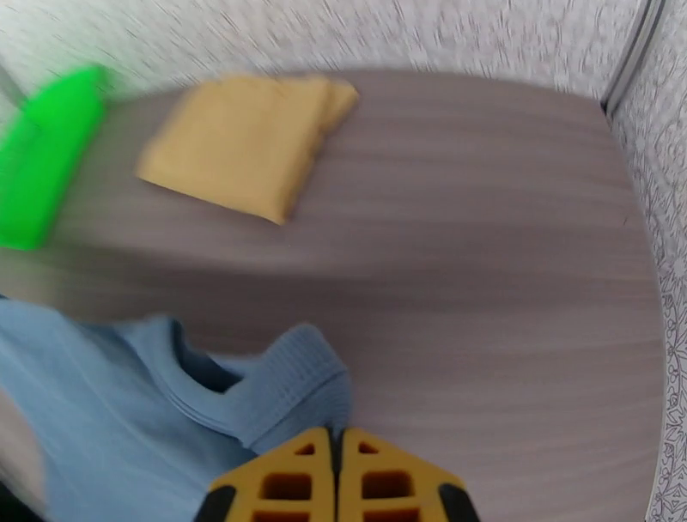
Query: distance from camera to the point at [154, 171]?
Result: 39.7 cm.
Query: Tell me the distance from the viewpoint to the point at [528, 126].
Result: 40.3 cm.
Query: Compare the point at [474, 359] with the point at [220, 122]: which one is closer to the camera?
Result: The point at [474, 359].
